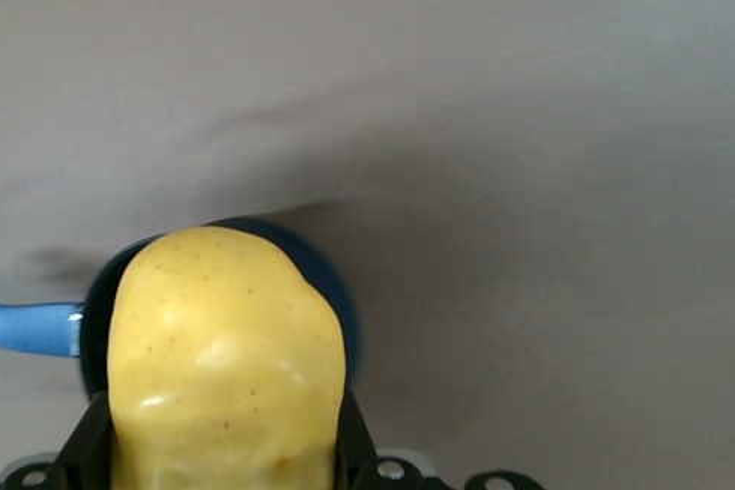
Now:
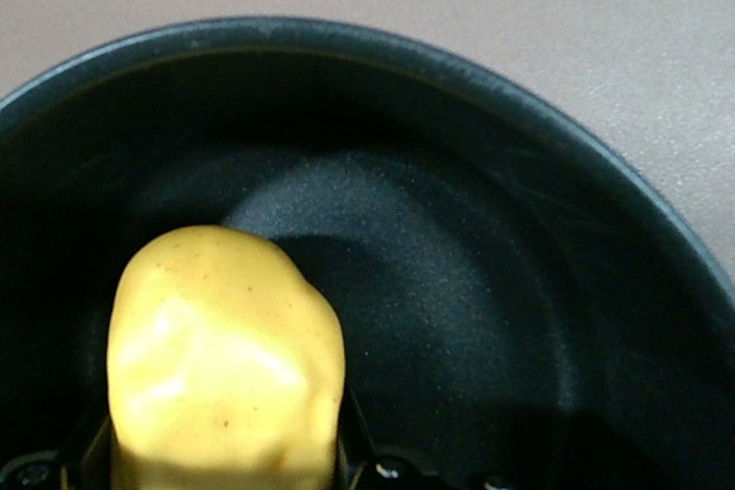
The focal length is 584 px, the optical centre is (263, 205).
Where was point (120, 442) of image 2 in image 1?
moved
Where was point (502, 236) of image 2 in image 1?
[311, 253]
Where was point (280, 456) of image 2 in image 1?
moved
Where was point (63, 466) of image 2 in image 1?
on the gripper
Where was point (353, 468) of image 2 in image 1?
on the gripper
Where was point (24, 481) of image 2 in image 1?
on the gripper
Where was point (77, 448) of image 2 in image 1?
on the gripper
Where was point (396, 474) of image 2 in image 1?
on the gripper
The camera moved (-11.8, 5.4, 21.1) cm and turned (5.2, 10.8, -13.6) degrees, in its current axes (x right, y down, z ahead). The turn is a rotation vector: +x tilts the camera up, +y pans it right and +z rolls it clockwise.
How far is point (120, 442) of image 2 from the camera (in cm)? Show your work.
Match in image 1: it moved, so can't triangulate
Estimated depth ≈ 13.0 cm
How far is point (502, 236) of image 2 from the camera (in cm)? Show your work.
Match in image 1: (311, 253)
Lens distortion: small
Corrected for the turn = (311, 253) rotated by (-5.2, -10.8, 13.6) degrees = (182, 304)
Shift in x = 182 − 502 = -320 px
Pixels from centre = 182 − 263 = -81 px
Depth = (focal length × move right − pixels from centre × move ahead) / shift = (584 × (-11.8) − (-81) × 21.1) / (-320) = (-6891.2 − (-1709.1)) / (-320) = -5182.1 / (-320) = 16.2 cm
